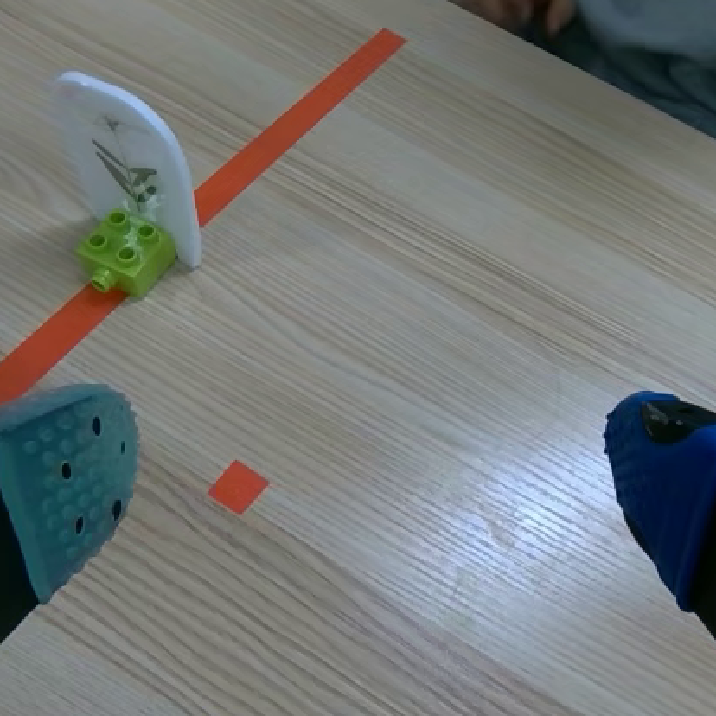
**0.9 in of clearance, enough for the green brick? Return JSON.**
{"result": false}

